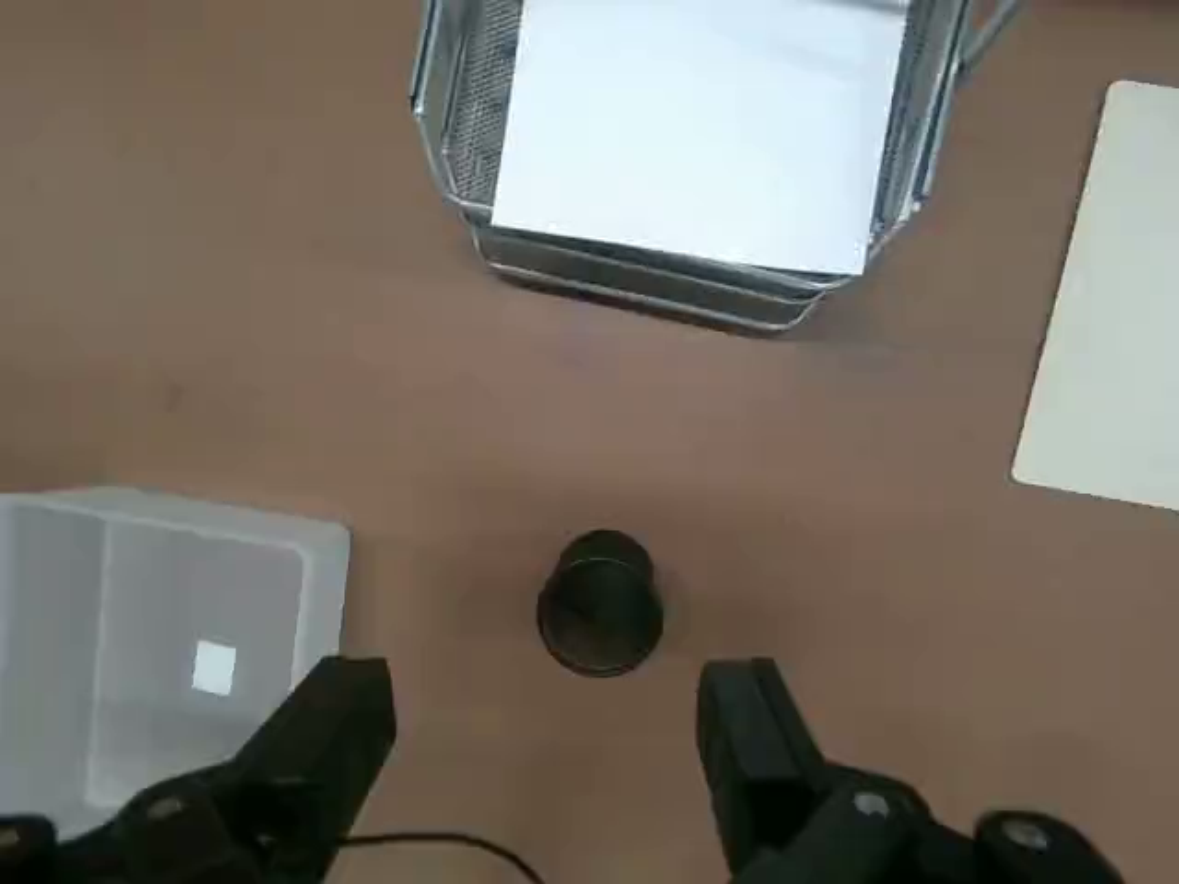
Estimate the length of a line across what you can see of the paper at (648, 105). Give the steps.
True size ≈ 20.8 cm
Endpoints: (515, 86), (883, 141)
Apparent size = √((883 - 515)² + (141 - 86)²) = 372 px
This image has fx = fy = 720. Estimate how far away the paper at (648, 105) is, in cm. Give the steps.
Depth = focal length · true size / apparent size = 720 · 20.8 / 372 = 40.3 cm
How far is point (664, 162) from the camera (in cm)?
40.4
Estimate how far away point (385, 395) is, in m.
0.590
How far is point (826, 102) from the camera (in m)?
0.396
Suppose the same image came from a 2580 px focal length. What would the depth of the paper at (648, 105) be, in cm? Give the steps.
Depth = focal length · true size / apparent size = 2580 · 20.8 / 372 = 144.3 cm
